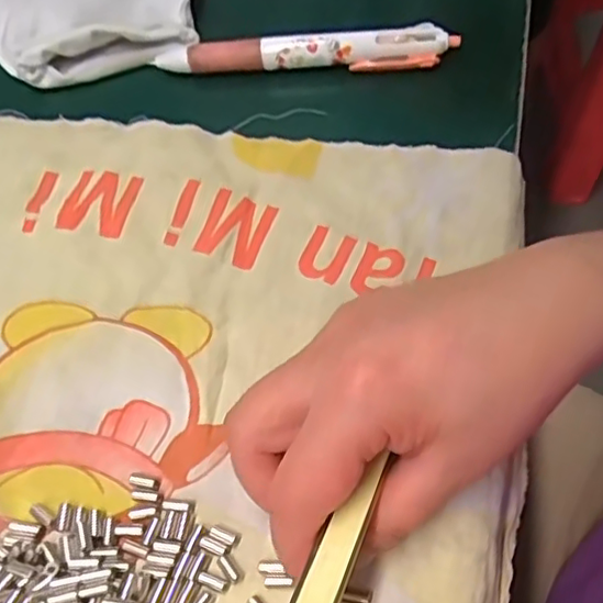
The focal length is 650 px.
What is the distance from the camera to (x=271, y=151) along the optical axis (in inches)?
12.72

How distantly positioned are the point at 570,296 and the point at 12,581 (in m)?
0.21

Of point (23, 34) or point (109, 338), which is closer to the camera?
point (109, 338)

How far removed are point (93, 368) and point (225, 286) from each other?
62mm

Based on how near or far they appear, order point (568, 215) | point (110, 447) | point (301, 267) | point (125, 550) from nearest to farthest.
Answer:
point (125, 550), point (110, 447), point (301, 267), point (568, 215)

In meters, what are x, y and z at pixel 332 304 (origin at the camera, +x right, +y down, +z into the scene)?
(0.014, 0.003, 0.276)

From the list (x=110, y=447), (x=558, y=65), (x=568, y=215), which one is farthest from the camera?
(x=568, y=215)

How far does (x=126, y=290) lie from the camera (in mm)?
293

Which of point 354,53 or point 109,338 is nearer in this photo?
point 109,338

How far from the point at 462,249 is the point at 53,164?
191 millimetres

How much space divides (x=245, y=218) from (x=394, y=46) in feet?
0.37

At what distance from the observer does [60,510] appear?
243 millimetres

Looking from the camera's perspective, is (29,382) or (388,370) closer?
(388,370)

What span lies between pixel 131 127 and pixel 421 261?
0.15 m

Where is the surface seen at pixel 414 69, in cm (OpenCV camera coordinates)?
(5.7, -10.9, 33.9)

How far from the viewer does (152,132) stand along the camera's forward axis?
336 millimetres

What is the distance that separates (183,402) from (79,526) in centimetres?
5.9

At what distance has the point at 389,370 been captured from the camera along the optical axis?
185 millimetres

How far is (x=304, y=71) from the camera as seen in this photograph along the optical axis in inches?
13.58

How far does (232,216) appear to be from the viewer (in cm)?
30.6

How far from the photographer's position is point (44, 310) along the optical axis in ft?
0.96

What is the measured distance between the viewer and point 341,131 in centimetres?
32.9

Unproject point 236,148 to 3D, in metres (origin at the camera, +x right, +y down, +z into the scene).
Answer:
(-0.027, -0.066, 0.325)
